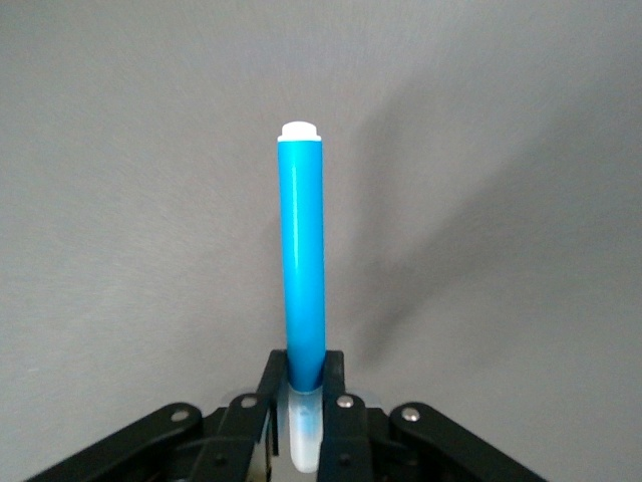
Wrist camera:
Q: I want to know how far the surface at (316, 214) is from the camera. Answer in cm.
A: About 13.7 centimetres
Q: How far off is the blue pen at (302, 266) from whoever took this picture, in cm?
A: About 13.9 centimetres
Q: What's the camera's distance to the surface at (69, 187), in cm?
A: About 20.0 centimetres
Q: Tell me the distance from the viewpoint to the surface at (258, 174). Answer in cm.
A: About 19.9 centimetres
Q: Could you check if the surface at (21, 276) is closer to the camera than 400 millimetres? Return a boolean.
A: True
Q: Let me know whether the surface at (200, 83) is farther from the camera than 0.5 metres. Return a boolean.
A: False
